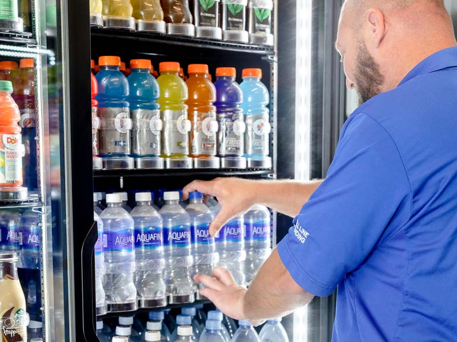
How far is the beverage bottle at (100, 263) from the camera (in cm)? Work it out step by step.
Edges: (98, 215), (101, 315)
Real span ≈ 37.4 cm
Span in the image = √((101 − 98)² + (315 − 215)²) = 100 px
Focal length ≈ 540 px
Distance from the camera = focal length × real span ÷ span in the image = 540 × 37.4 ÷ 100 = 202.0 cm
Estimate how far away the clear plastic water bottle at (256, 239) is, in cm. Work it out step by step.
Edges: (253, 206), (254, 276)
Real span ≈ 32.9 cm
Span in the image = √((254 − 253)² + (276 − 206)²) = 70 px
Distance from the camera = focal length × real span ÷ span in the image = 540 × 32.9 ÷ 70 = 253.8 cm
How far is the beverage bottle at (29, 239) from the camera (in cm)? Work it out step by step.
Edges: (30, 209), (30, 269)
Real span ≈ 21.8 cm
Span in the image = 269 − 209 = 60 px
Distance from the camera = focal length × real span ÷ span in the image = 540 × 21.8 ÷ 60 = 196.2 cm
